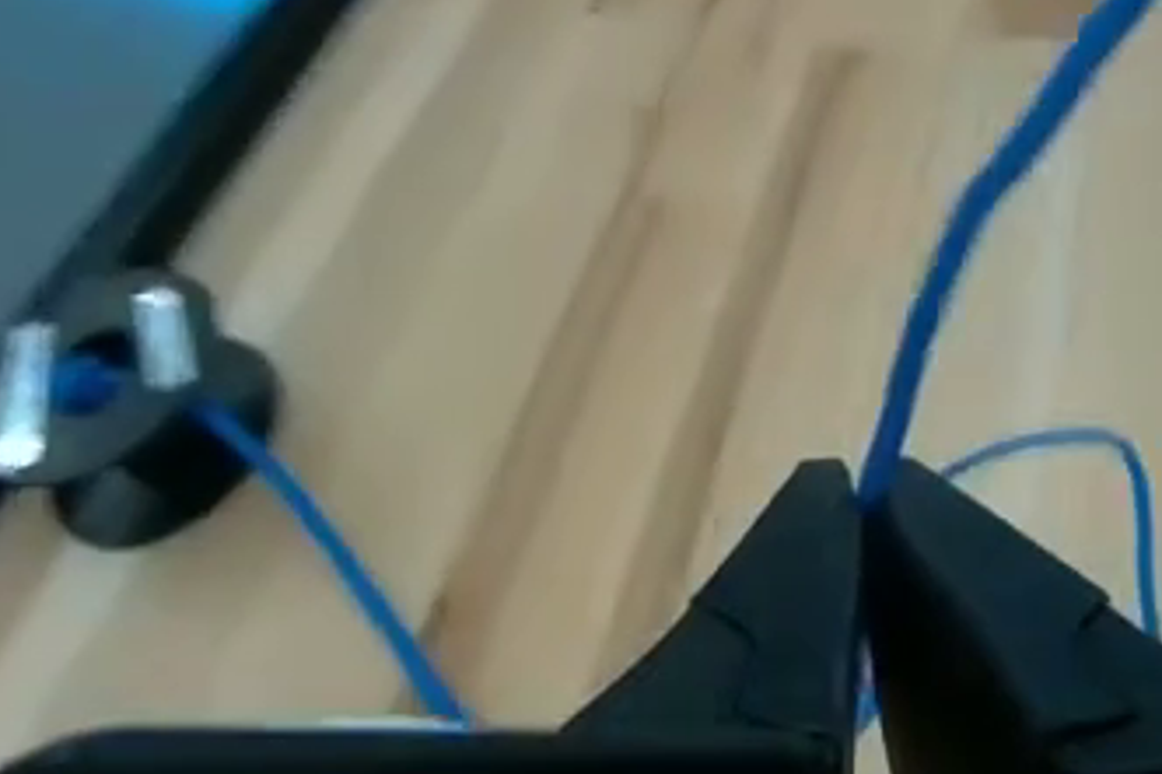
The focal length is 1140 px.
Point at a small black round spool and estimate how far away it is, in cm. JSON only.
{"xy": [134, 467], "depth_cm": 28.4}
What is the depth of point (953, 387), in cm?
27.4
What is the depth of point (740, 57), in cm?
37.1
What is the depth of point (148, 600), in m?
0.282
